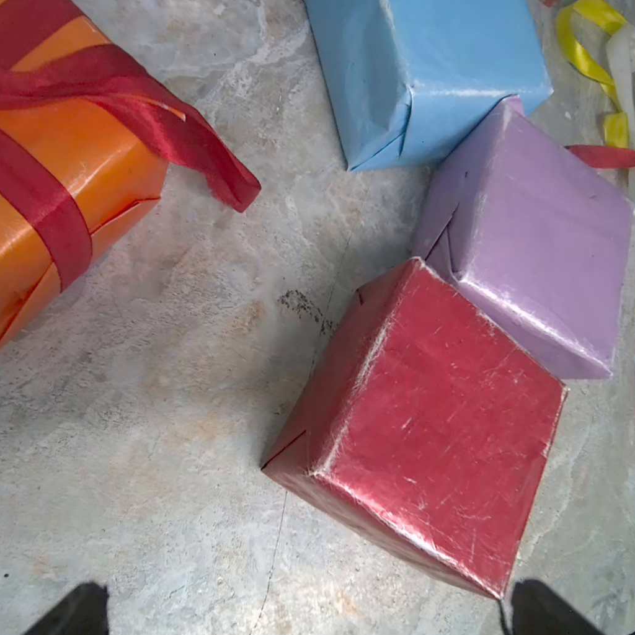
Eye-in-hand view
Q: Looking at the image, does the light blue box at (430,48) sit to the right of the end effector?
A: Yes.
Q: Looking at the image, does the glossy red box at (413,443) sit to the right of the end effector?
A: Yes.
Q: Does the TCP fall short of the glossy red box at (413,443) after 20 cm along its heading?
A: No.
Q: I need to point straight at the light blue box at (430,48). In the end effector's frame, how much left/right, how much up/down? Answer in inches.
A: Right by 3.0 in, up by 5.2 in.
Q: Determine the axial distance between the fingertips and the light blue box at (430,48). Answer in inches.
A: 9.8 in.
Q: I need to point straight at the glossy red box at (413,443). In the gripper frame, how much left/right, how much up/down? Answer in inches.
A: Right by 2.1 in, down by 1.8 in.
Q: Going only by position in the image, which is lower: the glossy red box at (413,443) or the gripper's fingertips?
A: The gripper's fingertips.
